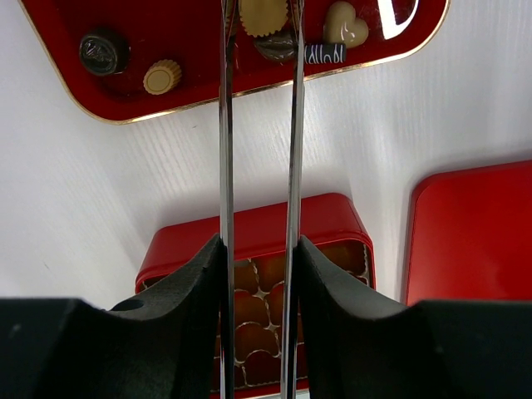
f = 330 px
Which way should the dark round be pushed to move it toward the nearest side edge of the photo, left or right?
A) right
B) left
B) left
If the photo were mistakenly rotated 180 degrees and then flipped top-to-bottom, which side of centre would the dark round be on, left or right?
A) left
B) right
B) right
